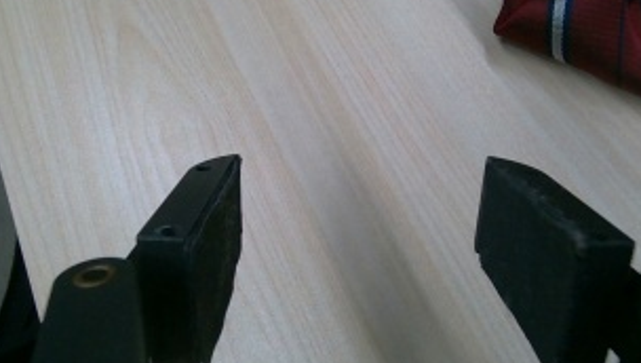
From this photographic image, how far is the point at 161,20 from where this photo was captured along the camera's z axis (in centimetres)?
19.1

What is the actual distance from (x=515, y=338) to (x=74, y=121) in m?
0.18

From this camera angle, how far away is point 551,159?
0.16 metres

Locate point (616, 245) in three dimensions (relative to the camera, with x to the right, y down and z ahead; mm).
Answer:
(43, 9, 67)

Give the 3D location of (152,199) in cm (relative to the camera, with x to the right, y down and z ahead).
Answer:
(-6.3, 0.7, 17.2)

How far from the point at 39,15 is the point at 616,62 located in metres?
0.23

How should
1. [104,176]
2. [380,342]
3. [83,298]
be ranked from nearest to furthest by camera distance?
[83,298]
[380,342]
[104,176]

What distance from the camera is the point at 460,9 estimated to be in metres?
0.17

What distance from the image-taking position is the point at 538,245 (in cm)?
7.8

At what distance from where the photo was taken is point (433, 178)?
0.16 meters

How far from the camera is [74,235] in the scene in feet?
0.57

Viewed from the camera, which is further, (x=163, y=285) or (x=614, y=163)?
(x=614, y=163)

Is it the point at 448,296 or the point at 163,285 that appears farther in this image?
the point at 448,296

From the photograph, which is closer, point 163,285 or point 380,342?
point 163,285

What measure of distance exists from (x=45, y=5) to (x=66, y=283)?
0.19 m

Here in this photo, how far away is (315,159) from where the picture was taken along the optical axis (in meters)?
0.17

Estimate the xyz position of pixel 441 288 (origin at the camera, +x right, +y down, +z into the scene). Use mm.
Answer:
(39, 35, 152)

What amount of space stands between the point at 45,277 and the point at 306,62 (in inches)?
5.00

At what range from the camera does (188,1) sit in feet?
0.63

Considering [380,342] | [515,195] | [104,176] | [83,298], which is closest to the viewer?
[83,298]

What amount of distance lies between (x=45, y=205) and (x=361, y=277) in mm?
125

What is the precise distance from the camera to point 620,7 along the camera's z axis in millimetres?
140

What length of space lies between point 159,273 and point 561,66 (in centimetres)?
15.6
